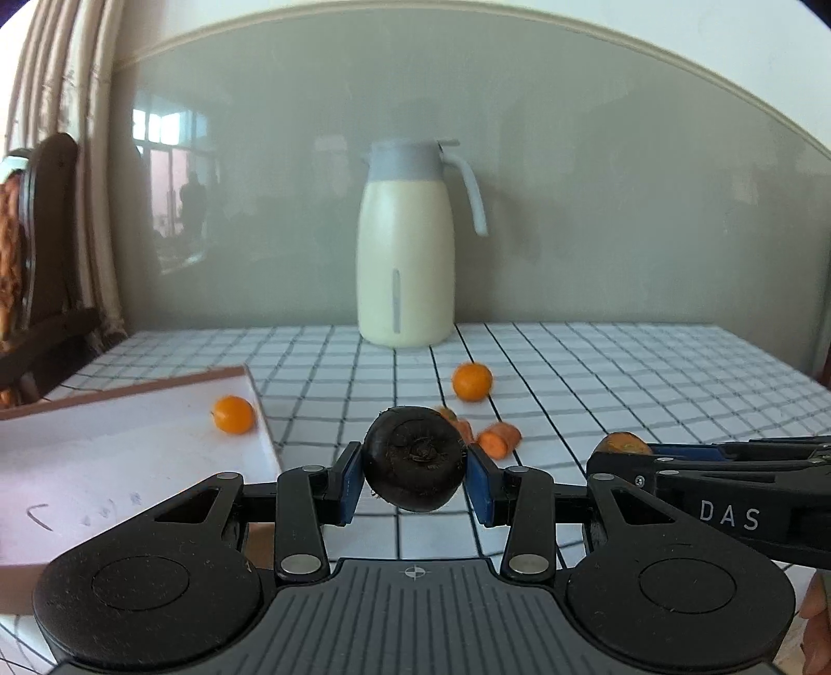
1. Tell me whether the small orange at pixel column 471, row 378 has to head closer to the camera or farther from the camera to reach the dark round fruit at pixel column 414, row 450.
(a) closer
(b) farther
a
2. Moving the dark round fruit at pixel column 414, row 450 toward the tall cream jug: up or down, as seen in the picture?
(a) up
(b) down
a
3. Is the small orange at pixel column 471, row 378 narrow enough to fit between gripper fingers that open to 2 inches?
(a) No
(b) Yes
b
